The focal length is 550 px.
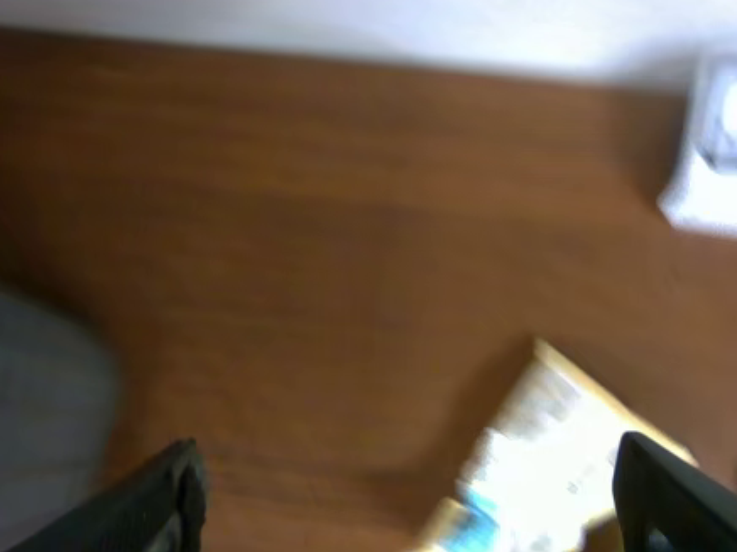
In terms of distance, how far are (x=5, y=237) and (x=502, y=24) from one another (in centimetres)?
49.3

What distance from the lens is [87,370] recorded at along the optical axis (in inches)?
18.48

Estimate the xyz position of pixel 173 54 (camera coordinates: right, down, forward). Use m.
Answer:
(-0.192, -0.219, 0.558)

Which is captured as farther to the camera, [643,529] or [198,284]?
[198,284]

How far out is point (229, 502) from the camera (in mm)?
451

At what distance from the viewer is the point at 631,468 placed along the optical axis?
0.084m

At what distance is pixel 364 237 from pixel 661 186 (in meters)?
0.273

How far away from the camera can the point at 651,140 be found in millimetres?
486

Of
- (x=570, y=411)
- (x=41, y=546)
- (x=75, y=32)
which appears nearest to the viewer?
(x=41, y=546)

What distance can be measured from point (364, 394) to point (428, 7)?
0.343 meters

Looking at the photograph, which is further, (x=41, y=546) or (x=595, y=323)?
(x=595, y=323)

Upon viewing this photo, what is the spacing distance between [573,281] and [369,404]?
0.205 m

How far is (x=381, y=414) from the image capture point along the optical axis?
1.492 ft

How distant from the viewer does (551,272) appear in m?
0.468

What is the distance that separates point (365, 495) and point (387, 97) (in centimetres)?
35.7

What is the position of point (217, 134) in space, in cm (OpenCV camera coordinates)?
(-14.2, -13.4, 53.2)

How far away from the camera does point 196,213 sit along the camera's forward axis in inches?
20.23

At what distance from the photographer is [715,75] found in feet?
1.342

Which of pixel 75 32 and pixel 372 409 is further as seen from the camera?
pixel 75 32

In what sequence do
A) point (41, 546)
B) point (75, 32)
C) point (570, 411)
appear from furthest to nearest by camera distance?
point (75, 32), point (570, 411), point (41, 546)

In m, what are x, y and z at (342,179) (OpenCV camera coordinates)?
(-0.023, -0.088, 0.508)

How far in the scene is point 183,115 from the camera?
0.540 m

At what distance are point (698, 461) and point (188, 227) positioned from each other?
1.572ft
